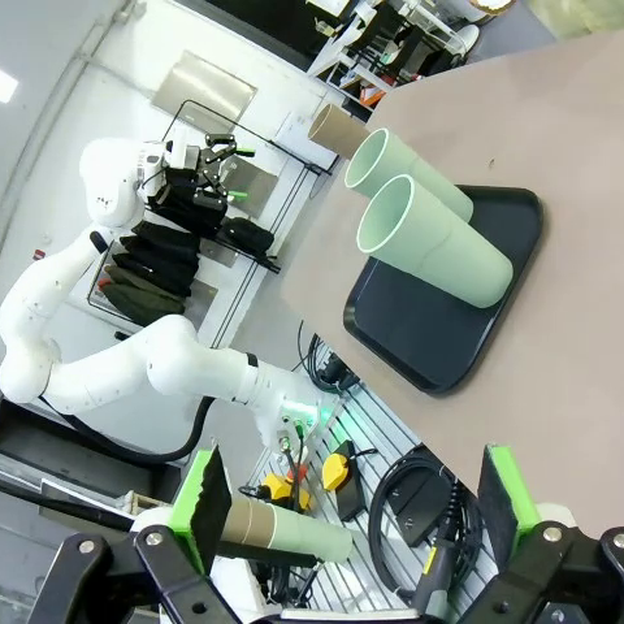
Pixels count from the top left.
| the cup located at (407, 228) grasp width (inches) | 3 |
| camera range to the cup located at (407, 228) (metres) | 0.42 |
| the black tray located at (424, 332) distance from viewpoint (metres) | 0.59 |
